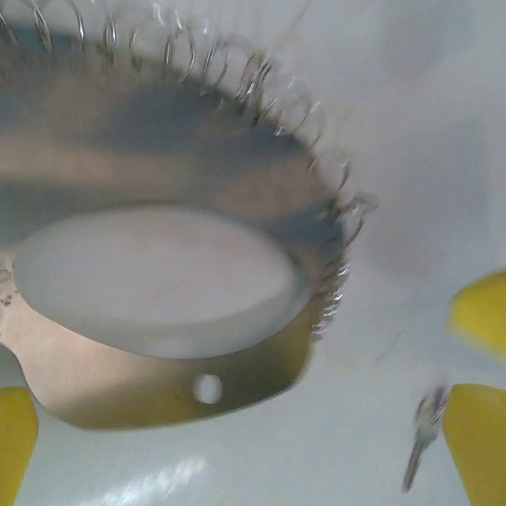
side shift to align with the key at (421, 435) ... Right by 11.0 centimeters
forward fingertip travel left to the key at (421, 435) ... 10.5 centimeters
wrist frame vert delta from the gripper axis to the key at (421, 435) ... Down by 13.2 centimeters
